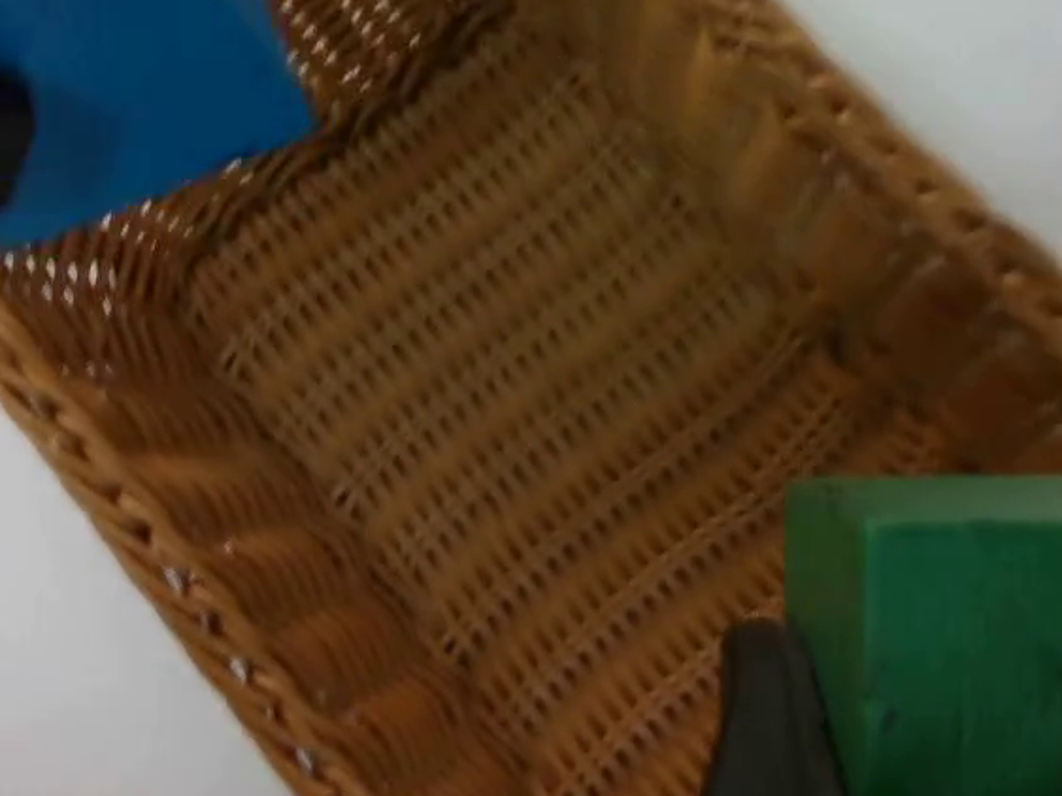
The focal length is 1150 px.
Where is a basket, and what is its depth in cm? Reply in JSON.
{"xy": [491, 361], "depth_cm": 31.1}
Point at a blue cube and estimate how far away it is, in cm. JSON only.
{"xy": [131, 61], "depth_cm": 14.8}
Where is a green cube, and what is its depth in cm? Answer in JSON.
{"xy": [1008, 636], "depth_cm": 8.6}
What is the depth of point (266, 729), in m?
0.245
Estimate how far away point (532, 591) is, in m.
0.297
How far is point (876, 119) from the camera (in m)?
0.259
